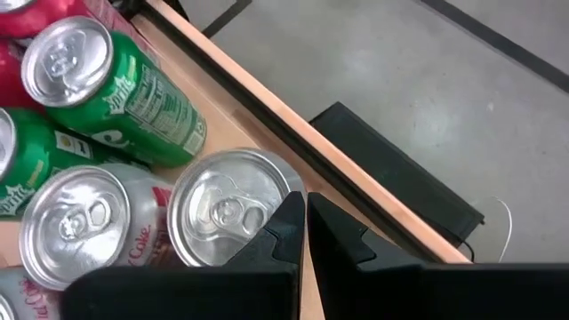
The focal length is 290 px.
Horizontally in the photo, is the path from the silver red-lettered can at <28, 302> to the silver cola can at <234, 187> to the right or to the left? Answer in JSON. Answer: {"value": "right"}
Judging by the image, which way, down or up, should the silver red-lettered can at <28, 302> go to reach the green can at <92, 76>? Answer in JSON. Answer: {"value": "up"}
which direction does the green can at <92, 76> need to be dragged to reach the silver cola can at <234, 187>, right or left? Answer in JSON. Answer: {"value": "right"}
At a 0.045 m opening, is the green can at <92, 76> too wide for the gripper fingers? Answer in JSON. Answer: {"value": true}
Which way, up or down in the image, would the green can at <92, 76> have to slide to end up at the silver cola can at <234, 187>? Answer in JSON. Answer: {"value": "down"}
